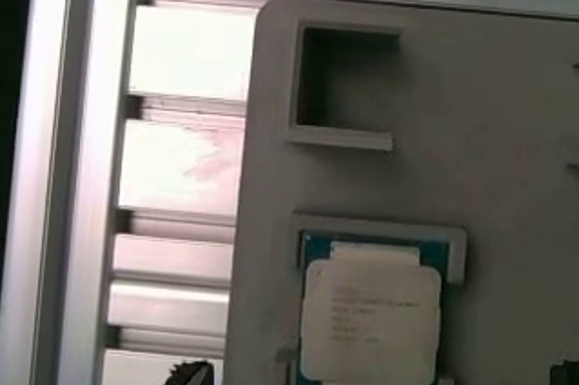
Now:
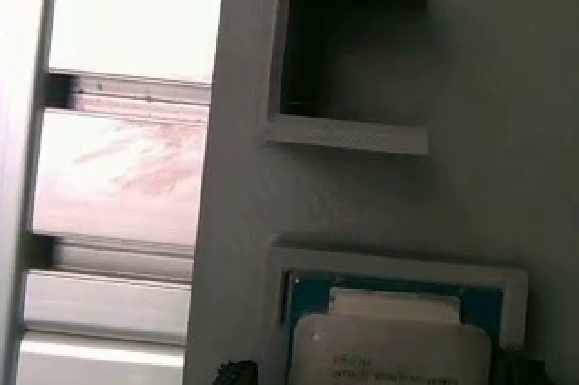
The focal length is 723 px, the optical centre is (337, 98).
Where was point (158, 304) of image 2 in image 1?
[210, 257]
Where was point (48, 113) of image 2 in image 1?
[128, 124]
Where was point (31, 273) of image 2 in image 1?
[118, 236]
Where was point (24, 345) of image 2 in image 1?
[113, 288]
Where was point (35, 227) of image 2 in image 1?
[120, 205]
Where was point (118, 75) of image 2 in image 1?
[177, 95]
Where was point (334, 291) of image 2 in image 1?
[334, 244]
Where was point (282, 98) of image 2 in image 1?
[297, 114]
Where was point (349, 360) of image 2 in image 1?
[344, 290]
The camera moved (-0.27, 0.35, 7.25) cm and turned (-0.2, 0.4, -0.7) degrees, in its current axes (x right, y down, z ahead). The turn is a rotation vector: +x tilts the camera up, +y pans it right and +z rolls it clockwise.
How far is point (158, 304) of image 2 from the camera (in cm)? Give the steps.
Match in image 1: (210, 257)
Lens distortion: small
Corrected for the turn = (210, 257) rotated by (0.2, -0.4, 0.7) degrees = (203, 253)
Shift in y = 253 − 304 = -51 px
Pixels from centre = 253 − 98 = 155 px
Depth = (focal length × move down − pixels from centre × move ahead) ÷ shift = (723 × 0.35 − 155 × 7.25) ÷ (-51) = (253.05 − 1123.75) ÷ (-51) = -870.7 ÷ (-51) = 17.1 cm
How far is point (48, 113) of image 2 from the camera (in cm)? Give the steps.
Match in image 1: (128, 124)
Lens distortion: small
Corrected for the turn = (128, 124) rotated by (0.2, -0.4, 0.7) degrees = (122, 119)
Shift in x = 122 − 48 = 74 px
Pixels from centre = 122 − 337 = -215 px
Depth = (focal length × move right − pixels from centre × move ahead) ÷ shift = (723 × (-0.27) − (-215) × 7.25) ÷ 74 = (-195.21 − (-1558.75)) ÷ 74 = 1363.54 ÷ 74 = 18.4 cm
